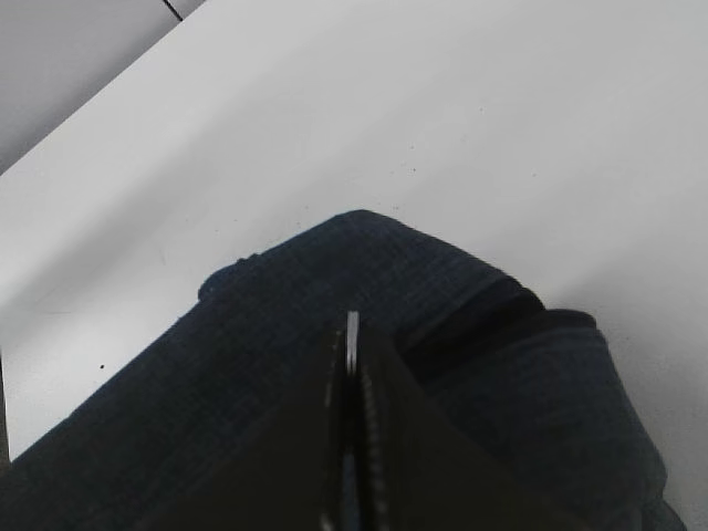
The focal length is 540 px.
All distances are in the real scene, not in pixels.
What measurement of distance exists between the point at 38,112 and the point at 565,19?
64.0 centimetres

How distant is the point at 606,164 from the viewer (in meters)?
0.330

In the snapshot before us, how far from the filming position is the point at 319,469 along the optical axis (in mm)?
68

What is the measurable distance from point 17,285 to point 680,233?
566 millimetres

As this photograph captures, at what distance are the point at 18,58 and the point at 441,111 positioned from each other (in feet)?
1.786

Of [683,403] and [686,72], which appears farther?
[686,72]

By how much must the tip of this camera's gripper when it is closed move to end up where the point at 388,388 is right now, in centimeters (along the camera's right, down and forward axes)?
(0.6, -0.2, -3.1)

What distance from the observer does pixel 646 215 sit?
0.999 ft

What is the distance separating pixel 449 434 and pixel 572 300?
0.245 meters

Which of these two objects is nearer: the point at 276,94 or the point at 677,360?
the point at 677,360

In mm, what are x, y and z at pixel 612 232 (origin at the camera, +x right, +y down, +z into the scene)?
(144, -7, 308)

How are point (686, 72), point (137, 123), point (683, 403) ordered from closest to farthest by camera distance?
point (683, 403) < point (686, 72) < point (137, 123)

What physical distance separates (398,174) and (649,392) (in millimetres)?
214

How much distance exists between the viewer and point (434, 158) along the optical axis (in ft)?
1.285

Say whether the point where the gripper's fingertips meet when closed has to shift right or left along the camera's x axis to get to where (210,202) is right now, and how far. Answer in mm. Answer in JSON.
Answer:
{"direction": "left", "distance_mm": 127}

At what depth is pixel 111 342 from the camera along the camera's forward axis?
1.446ft

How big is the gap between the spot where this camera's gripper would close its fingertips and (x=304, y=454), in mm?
49

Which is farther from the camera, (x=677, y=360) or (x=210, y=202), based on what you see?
(x=210, y=202)

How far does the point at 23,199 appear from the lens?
2.047ft

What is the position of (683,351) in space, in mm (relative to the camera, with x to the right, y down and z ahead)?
(157, 51, 264)

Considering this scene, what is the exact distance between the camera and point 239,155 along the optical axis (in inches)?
19.46

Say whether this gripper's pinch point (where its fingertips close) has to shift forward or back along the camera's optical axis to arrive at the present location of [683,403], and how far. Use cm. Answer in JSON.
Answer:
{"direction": "forward", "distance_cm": 13.2}

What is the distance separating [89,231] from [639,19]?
1.647ft

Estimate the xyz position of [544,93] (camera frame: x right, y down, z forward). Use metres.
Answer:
(0.130, -0.105, 0.377)

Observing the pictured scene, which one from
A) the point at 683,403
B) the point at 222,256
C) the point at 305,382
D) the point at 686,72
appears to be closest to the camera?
the point at 305,382

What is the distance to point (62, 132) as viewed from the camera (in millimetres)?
670

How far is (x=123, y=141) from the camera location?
1.956ft
